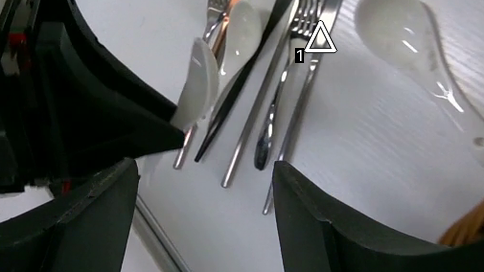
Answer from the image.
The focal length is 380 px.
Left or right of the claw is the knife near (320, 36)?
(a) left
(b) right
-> b
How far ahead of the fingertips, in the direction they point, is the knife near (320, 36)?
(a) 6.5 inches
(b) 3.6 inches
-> a
